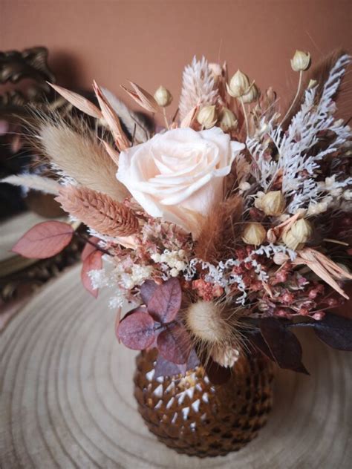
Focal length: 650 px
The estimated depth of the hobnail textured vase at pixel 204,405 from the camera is 15 in.
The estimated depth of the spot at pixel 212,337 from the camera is 13 in.
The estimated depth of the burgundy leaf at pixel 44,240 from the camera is 15 in.
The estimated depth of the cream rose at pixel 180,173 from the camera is 11 in.
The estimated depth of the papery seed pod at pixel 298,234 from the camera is 11 in.
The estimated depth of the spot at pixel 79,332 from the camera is 19 in.
